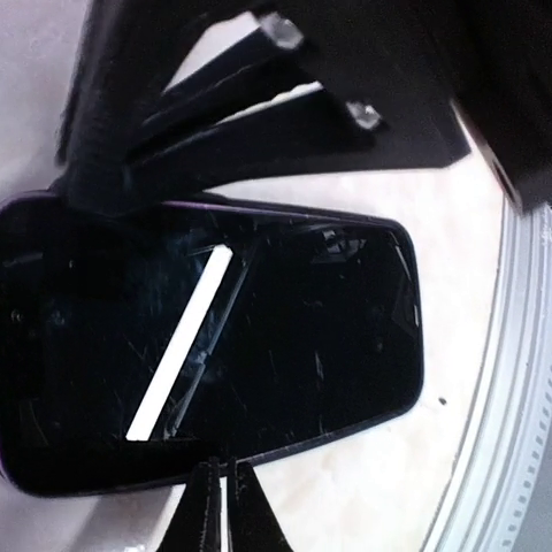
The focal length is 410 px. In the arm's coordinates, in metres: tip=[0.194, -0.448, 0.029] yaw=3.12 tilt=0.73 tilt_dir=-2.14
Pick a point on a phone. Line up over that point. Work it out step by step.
Phone: pixel (166, 338)
Where the gripper would land: (213, 471)
Gap right in the picture ≈ -0.013 m
Gap up in the picture ≈ 0.036 m
Picture right, in the arm's axes = (cos(yaw), sin(yaw)) = (cos(3.12), sin(3.12)) = (-1.000, 0.022)
Picture up, in the arm's axes = (-sin(yaw), cos(yaw)) = (-0.022, -1.000)
Move = gap right × picture right + gap up × picture up = -0.013 × (-1.000, 0.022) + 0.036 × (-0.022, -1.000) = (0.012, -0.036) m
Target = tip + move = (0.194, -0.448) + (0.012, -0.036) = (0.206, -0.484) m
Length of the move = √(0.012² + (-0.036)²) = 0.038 m
Lined up before moving (within 0.02 m)? 0.038 ≥ 0.02, so no
